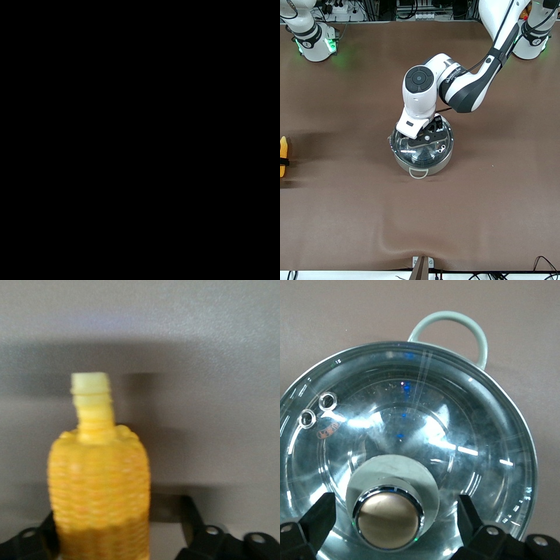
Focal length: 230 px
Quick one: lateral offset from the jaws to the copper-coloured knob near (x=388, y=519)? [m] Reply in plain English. Estimate: 0.003 m left.
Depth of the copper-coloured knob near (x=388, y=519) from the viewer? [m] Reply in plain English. About 0.136 m from the camera.
